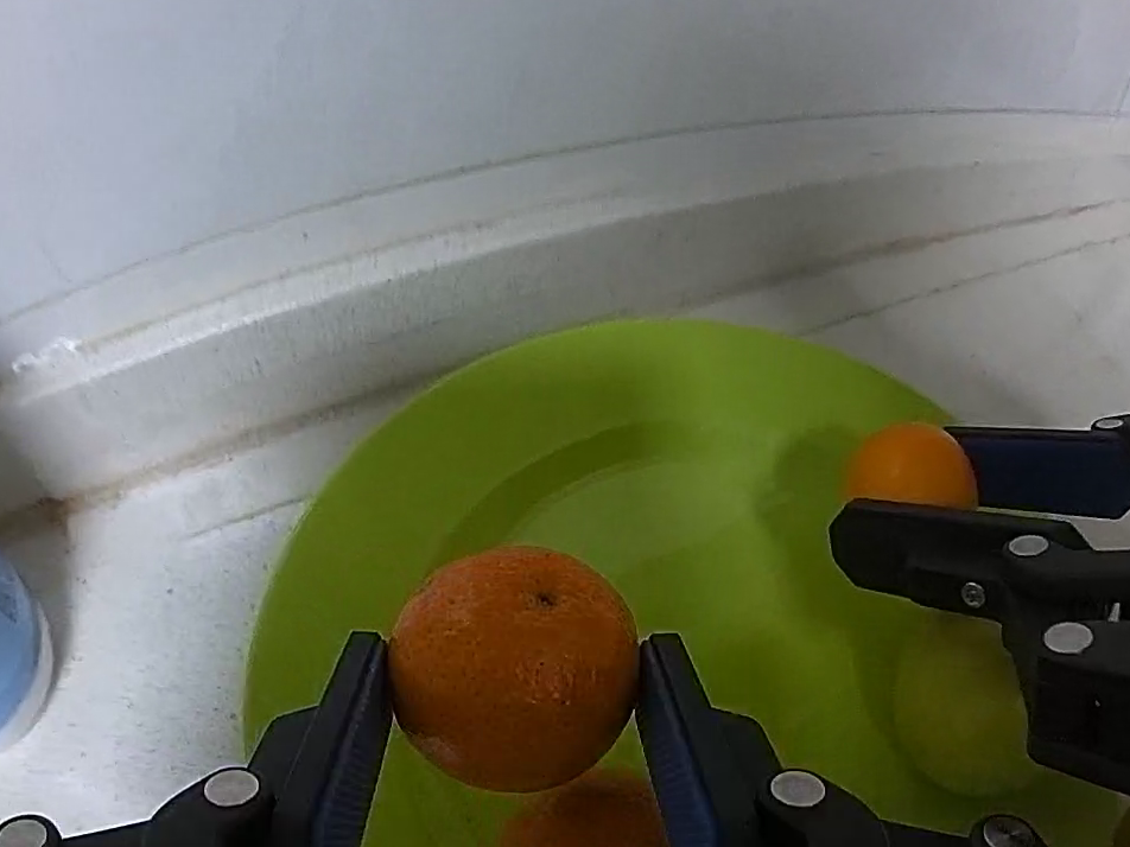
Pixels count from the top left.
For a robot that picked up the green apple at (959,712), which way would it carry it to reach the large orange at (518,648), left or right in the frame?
left
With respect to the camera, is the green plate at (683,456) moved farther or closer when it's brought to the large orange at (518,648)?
closer
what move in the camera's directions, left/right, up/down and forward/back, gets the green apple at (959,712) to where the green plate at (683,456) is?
2 in left; 2 in up; 3 in forward
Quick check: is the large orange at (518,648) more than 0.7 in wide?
yep
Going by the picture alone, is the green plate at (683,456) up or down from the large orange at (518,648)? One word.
up
